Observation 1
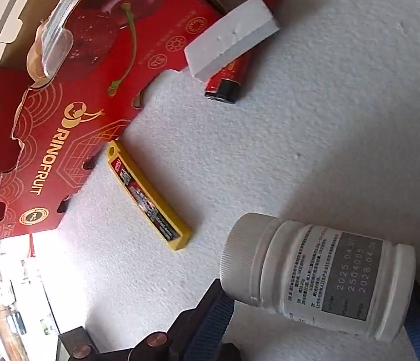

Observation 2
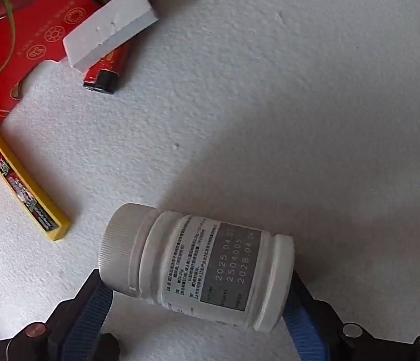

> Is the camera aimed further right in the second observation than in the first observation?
yes
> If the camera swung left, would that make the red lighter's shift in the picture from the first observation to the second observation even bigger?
no
